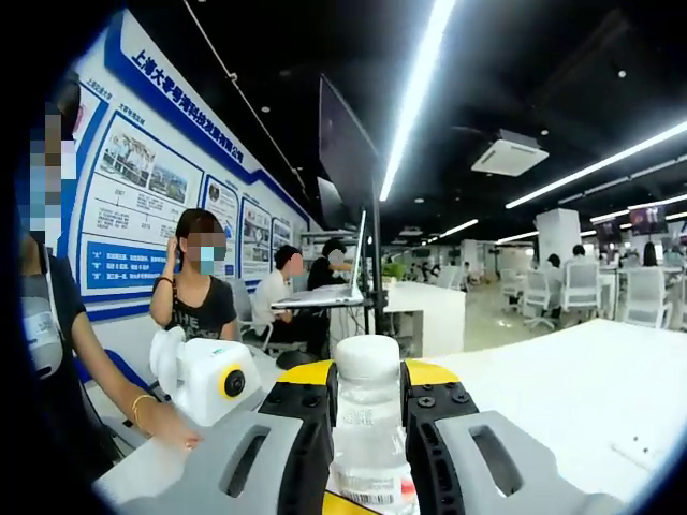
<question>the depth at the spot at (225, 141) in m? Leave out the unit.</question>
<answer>1.88</answer>
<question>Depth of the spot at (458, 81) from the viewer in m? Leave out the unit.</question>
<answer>1.65</answer>
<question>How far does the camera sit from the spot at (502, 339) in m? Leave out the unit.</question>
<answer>2.45</answer>
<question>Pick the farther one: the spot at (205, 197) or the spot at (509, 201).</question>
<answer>spot at (509, 201)</answer>
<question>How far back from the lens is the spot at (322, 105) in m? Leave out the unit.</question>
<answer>0.65</answer>
